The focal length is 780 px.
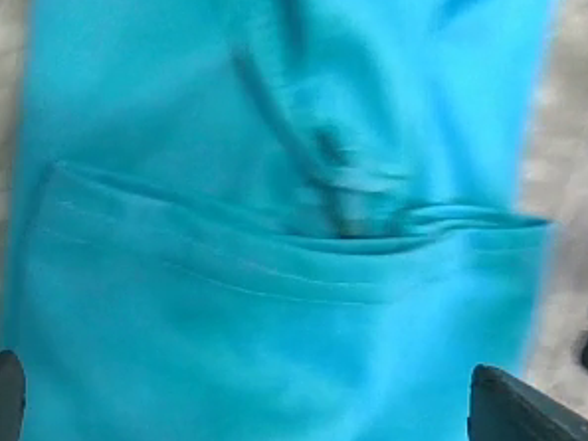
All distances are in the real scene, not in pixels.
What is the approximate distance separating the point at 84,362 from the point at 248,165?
7.7cm

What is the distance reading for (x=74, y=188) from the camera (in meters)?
0.21

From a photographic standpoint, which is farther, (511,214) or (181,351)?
(511,214)

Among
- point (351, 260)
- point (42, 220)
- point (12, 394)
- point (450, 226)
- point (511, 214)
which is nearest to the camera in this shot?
point (12, 394)

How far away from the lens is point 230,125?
0.23 m

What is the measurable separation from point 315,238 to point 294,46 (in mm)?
59

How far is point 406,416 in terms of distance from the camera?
0.30m

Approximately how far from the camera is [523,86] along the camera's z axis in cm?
33.8

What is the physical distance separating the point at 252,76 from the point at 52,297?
88mm

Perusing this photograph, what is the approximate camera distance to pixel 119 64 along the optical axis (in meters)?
0.21

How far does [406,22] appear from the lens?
26.5cm

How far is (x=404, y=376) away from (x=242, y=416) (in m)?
0.08

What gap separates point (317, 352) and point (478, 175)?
113 millimetres

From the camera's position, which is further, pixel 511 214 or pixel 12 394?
pixel 511 214

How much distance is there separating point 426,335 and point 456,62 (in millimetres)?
106

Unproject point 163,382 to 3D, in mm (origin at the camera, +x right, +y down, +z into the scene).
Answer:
(-38, 47, 223)

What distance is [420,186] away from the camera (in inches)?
11.25

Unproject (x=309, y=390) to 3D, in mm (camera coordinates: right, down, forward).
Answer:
(5, 58, 259)

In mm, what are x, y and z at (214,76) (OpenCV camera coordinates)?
(-23, -42, 231)

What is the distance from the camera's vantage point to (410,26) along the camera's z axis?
0.877 feet

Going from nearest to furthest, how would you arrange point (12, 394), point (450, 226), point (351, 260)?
point (12, 394)
point (351, 260)
point (450, 226)

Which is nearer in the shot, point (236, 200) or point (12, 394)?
point (12, 394)

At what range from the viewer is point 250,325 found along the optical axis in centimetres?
23.9
